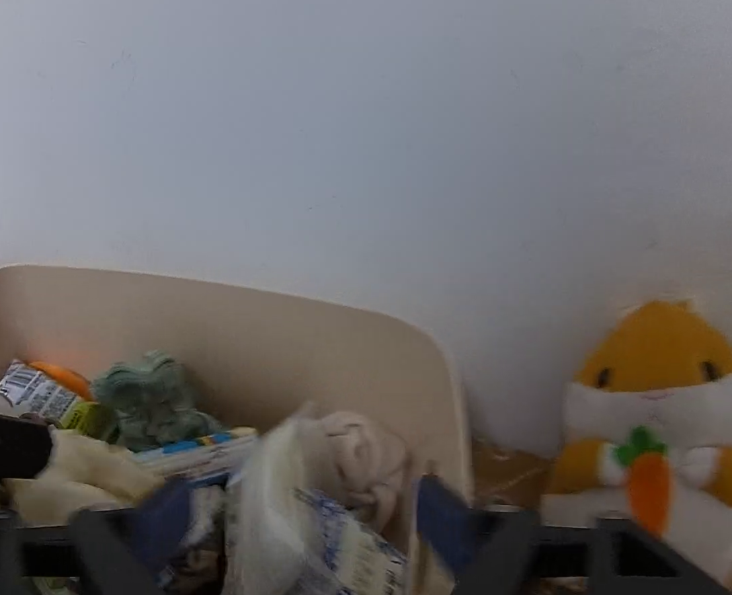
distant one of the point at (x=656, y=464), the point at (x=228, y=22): The point at (x=228, y=22)
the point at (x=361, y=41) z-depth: 23.7 centimeters
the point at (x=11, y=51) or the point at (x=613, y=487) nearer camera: The point at (x=613, y=487)
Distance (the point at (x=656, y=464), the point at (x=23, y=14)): 46.2 centimeters
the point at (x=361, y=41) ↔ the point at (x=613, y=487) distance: 25.5 centimeters
